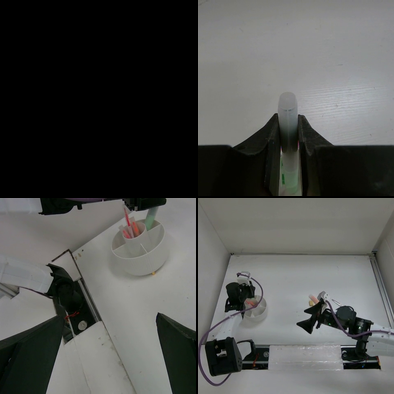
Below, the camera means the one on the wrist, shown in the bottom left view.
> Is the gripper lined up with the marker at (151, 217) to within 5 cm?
no
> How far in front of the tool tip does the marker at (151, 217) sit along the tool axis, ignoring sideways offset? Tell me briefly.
Around 33.1 cm to go.
